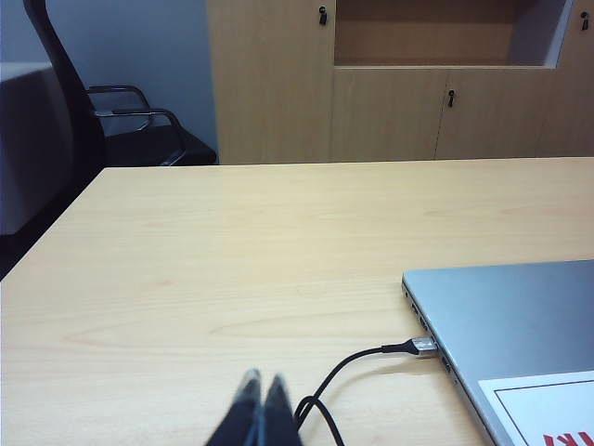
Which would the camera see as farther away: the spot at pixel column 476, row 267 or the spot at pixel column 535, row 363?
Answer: the spot at pixel column 476, row 267
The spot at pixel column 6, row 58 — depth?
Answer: 204.5 centimetres
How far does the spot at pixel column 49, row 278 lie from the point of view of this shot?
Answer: 41.1 centimetres
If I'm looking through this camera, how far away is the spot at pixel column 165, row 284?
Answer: 40.3 centimetres
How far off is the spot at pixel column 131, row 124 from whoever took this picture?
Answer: 223.0 centimetres
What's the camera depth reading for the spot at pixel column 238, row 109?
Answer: 182.8 centimetres
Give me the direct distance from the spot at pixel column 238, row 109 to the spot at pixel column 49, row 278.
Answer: 152.0 centimetres
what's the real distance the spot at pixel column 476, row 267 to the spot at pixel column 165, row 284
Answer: 29.4 centimetres
